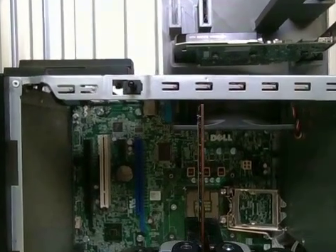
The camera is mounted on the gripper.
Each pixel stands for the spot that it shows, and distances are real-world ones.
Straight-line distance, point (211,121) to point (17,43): 292 mm.
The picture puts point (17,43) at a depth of 365 mm.
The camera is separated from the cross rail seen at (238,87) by 186 mm.
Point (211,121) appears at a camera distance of 202 mm.
